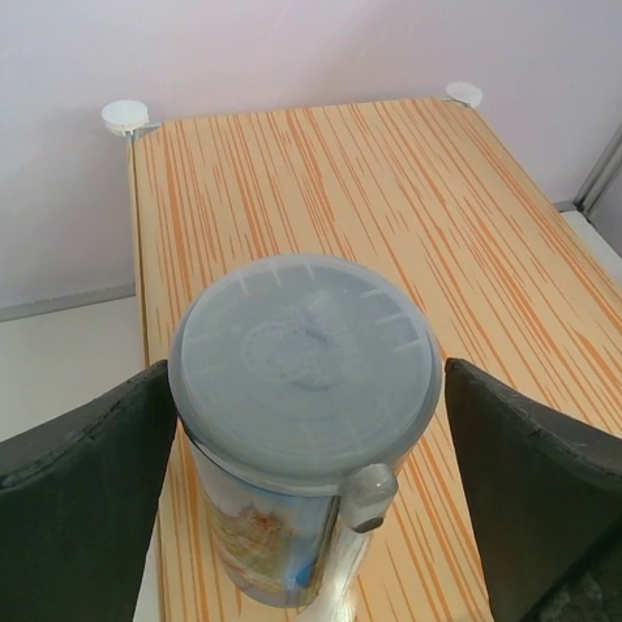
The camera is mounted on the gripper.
**Question:** Verify: width of the grey translucent lid > 0.047 m?
(1) Yes
(2) No
**Answer:** (1)

**Question:** nearer the camera? the grey translucent lid or the white knob at (124, 116)
(1) the grey translucent lid
(2) the white knob
**Answer:** (1)

